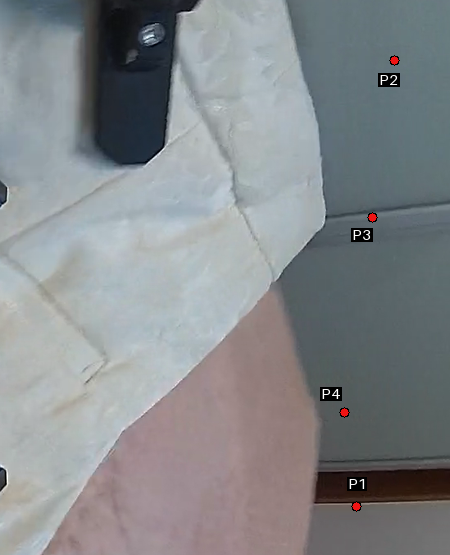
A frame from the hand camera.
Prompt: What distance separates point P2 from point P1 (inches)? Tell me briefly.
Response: They're about 45.0 in apart.

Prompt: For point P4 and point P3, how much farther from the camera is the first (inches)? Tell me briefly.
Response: My estimate is 15.8 in.

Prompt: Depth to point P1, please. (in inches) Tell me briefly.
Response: Point P1 sits about 59.2 in away.

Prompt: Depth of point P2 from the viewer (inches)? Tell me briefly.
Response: Roughly 31.0 in.

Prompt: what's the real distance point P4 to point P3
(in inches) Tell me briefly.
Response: Straight line: 22.5 in.

